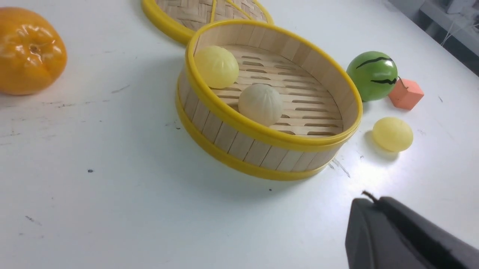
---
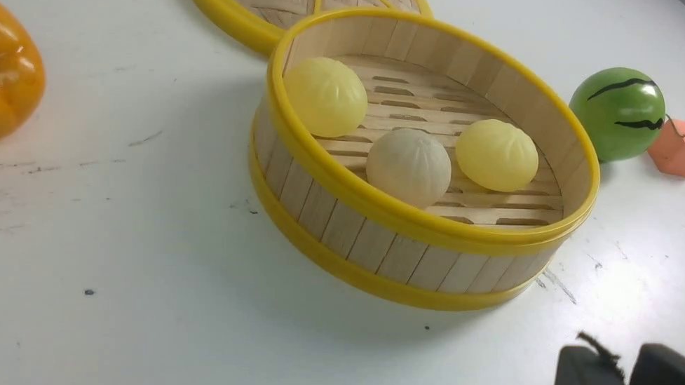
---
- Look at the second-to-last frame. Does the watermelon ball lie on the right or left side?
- Right
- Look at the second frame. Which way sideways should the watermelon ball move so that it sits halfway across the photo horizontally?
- Left
